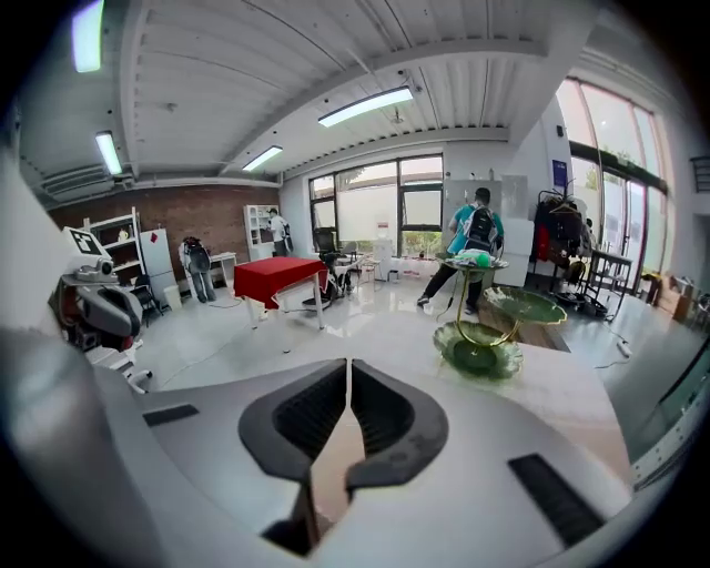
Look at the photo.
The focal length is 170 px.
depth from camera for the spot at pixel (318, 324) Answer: About 74.6 inches from the camera.
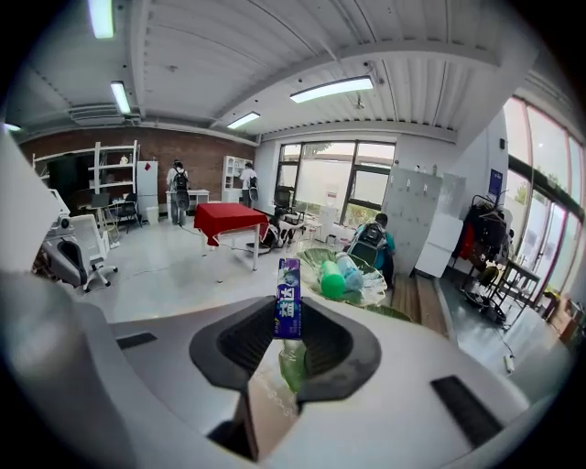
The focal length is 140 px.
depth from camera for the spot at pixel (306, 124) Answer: About 127.6 inches from the camera.
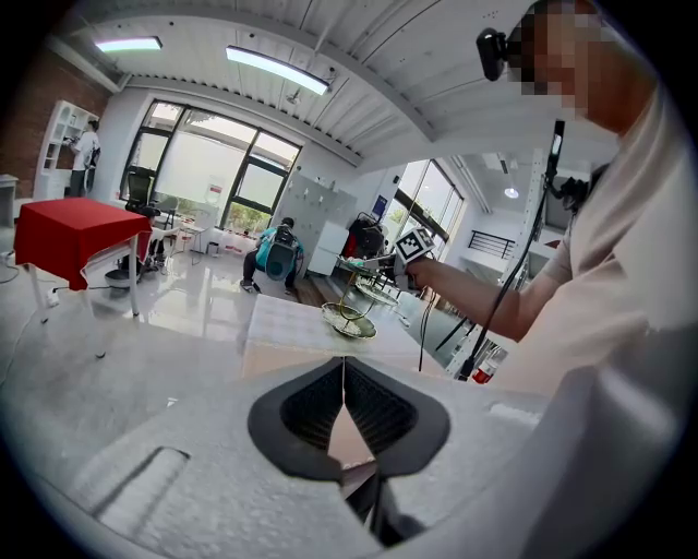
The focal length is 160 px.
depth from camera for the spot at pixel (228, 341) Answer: About 46.7 inches from the camera.
